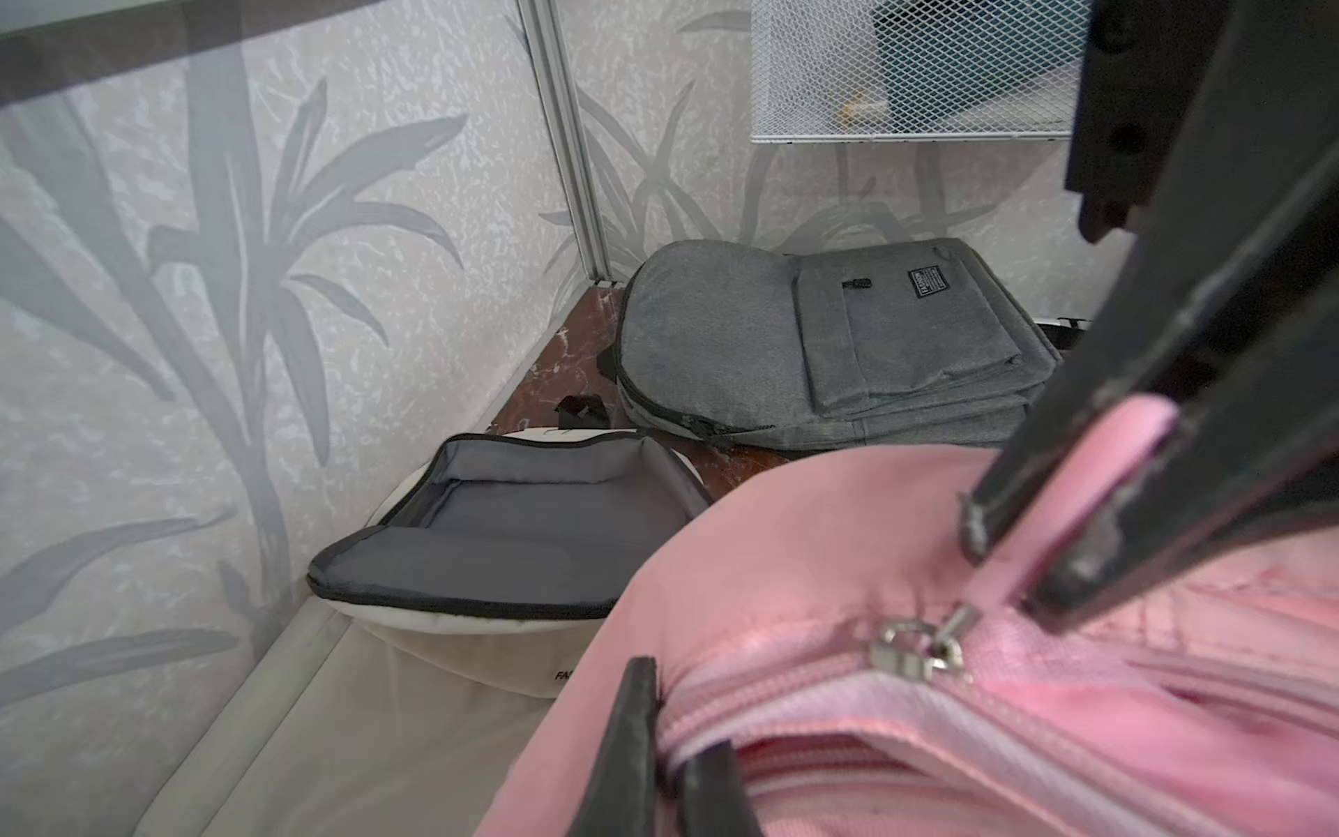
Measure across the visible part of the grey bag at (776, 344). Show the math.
Actual size ≈ 41.2 cm
Edges: (613, 346), (1048, 343)
Size in pixels = √((1048 - 613)² + (346 - 343)²) = 435 px
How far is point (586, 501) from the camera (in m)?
0.424
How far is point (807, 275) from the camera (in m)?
0.596
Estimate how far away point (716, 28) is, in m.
0.527
